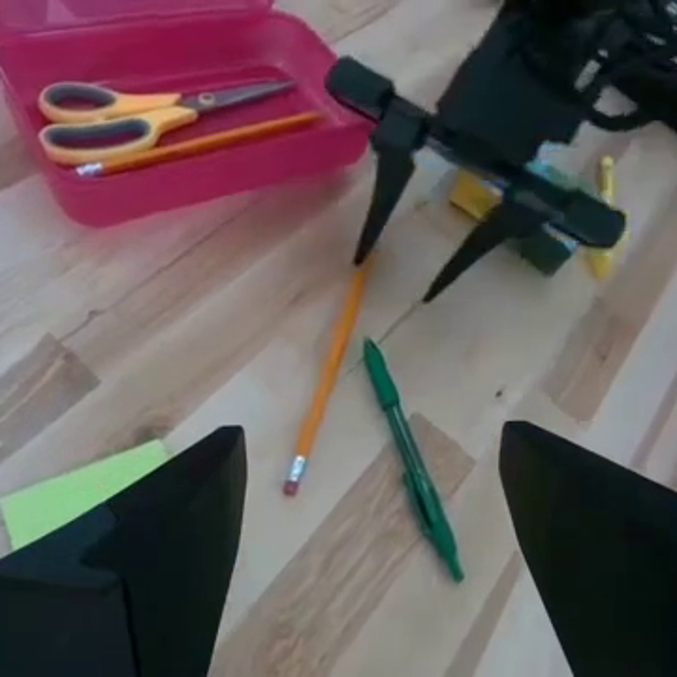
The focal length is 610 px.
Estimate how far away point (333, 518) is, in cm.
31.9
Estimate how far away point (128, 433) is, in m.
0.312
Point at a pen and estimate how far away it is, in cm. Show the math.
Pixel: (424, 495)
Opposite edges: (363, 344), (456, 580)
Size in pixels = √((456 − 363)² + (580 − 344)²) = 254 px
Real size ≈ 14.0 cm
Distance from the camera = focal length × real size ÷ size in pixels = 610 × 14.0 ÷ 254 = 33.6 cm
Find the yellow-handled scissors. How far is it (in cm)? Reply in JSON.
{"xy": [110, 128], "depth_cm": 38.6}
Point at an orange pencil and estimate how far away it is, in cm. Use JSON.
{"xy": [343, 328], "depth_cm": 37.3}
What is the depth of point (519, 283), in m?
0.437
